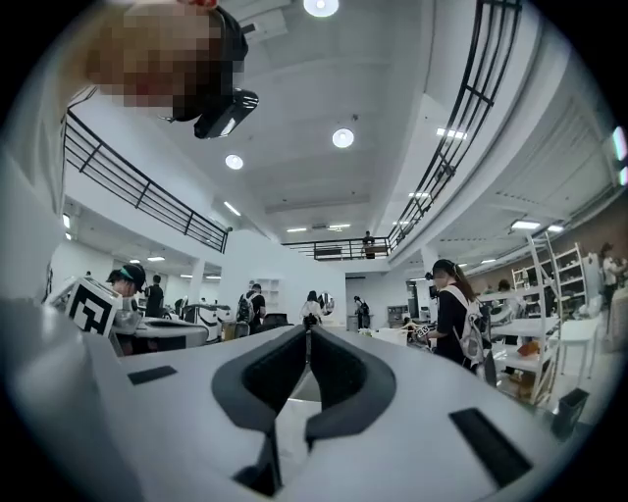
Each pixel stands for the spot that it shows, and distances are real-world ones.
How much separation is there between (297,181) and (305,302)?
14.666 feet

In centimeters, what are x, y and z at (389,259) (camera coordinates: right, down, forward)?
(271.4, 19.5, 473.5)

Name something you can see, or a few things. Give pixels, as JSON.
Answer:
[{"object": "backpack", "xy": [473, 338]}]

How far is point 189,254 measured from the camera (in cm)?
330.0

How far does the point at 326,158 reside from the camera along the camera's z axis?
4451 mm

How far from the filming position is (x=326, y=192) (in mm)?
5967

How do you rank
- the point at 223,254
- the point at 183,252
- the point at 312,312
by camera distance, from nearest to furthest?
the point at 312,312 < the point at 183,252 < the point at 223,254

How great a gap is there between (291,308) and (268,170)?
15.405 feet

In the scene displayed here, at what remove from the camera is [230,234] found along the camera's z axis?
471.8cm

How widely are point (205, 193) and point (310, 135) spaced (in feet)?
13.259

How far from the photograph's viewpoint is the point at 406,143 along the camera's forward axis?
9.194ft

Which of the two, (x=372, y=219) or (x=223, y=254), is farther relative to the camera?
(x=372, y=219)

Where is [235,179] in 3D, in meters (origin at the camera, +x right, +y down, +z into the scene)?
(-2.813, -2.808, 4.944)

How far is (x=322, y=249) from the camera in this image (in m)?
5.665

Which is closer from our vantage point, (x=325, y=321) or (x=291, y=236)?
(x=325, y=321)

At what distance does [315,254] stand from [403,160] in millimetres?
4206

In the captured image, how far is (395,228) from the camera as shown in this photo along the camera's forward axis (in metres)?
4.674

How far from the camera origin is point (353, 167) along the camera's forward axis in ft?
15.362
